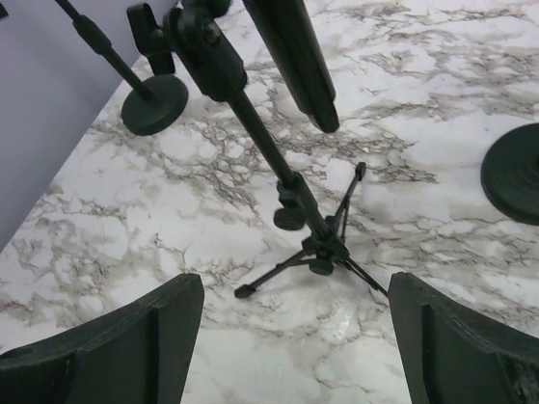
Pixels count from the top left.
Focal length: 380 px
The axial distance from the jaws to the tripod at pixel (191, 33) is 0.073 meters.
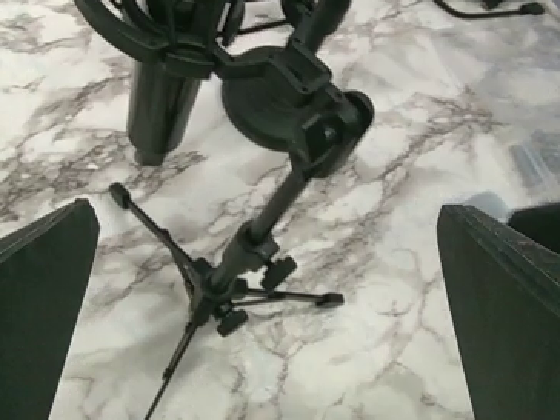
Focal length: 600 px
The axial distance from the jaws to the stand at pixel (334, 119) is 0.059 meters.
